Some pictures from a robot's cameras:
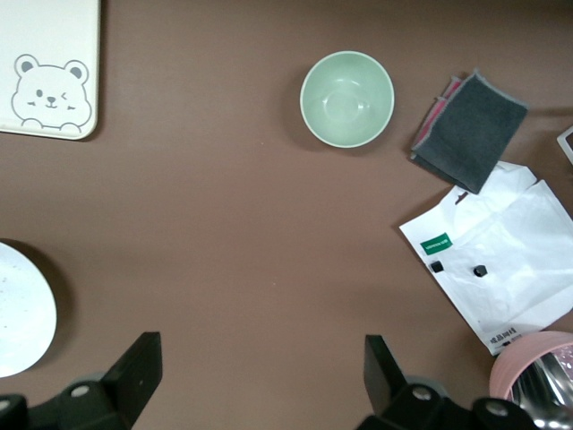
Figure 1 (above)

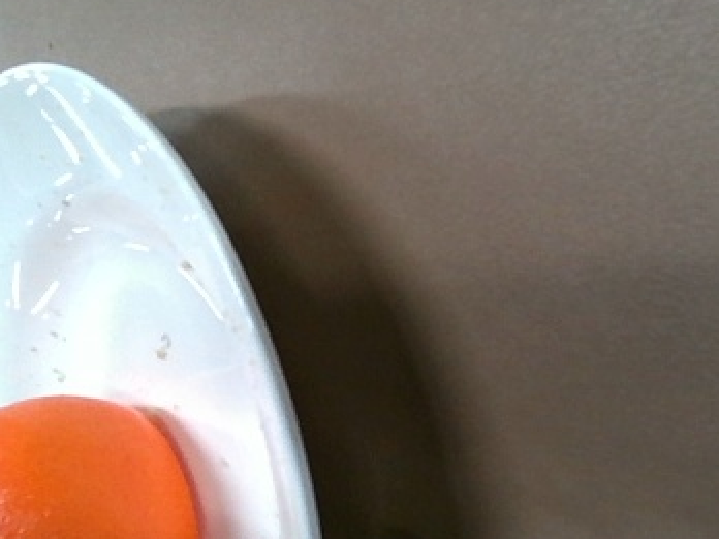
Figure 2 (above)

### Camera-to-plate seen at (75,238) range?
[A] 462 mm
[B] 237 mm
B

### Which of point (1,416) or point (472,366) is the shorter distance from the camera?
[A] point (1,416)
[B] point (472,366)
B

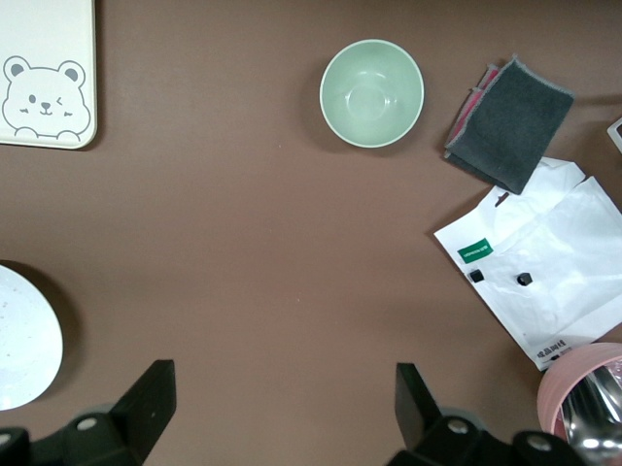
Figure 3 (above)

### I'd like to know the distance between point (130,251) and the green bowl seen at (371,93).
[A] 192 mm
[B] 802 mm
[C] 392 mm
C

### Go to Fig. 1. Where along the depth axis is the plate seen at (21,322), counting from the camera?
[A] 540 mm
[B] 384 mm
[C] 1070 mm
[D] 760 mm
A

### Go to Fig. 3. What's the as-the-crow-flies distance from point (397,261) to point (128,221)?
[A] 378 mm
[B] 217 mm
A

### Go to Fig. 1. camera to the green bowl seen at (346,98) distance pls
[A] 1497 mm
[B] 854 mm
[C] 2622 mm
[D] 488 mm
D

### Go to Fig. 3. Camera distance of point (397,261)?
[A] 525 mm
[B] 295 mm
A

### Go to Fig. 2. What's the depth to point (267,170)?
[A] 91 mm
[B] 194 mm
B

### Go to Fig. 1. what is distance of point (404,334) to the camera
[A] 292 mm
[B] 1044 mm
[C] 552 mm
C

